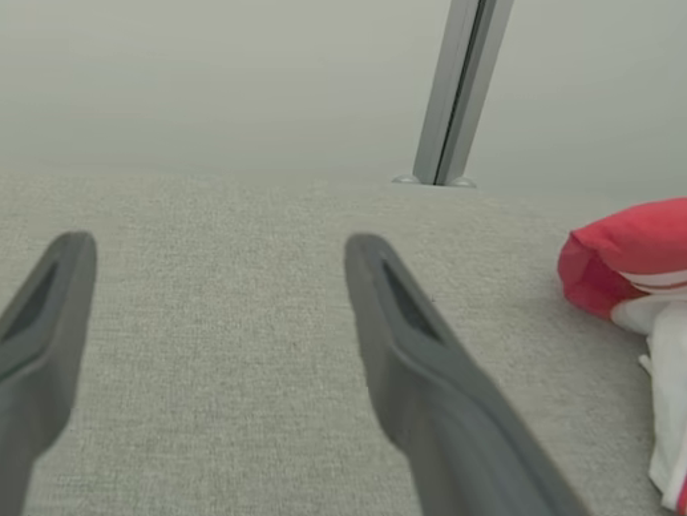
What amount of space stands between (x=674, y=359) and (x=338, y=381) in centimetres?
13.1

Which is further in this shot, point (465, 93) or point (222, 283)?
point (465, 93)

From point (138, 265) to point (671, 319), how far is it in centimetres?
24.5

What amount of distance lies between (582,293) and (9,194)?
0.337 meters

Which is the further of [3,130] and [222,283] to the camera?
[3,130]

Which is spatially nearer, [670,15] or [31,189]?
[31,189]

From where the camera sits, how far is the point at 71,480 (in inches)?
8.68

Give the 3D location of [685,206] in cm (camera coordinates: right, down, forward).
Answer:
(14.2, -2.2, 29.6)

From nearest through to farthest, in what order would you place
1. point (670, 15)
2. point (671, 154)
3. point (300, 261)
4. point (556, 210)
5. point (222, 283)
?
point (222, 283) → point (300, 261) → point (556, 210) → point (670, 15) → point (671, 154)

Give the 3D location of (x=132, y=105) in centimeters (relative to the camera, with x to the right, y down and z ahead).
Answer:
(-23.9, -17.2, 70.1)

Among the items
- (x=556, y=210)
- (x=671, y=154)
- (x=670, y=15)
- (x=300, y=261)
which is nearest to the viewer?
(x=300, y=261)

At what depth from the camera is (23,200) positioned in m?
0.382

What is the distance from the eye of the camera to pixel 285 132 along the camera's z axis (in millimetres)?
748

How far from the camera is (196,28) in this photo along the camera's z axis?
2.190 feet

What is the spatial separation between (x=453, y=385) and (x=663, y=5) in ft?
2.597

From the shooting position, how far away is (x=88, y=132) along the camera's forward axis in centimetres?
71.0

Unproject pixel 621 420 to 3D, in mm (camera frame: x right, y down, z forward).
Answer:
(113, 67, 293)

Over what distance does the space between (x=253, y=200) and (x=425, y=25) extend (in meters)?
0.382

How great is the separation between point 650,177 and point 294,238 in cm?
62.6

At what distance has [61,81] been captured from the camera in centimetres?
67.3

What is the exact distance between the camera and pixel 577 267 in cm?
33.3

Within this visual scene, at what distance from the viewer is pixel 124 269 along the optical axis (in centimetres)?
32.7

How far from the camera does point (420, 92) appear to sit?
0.748 meters
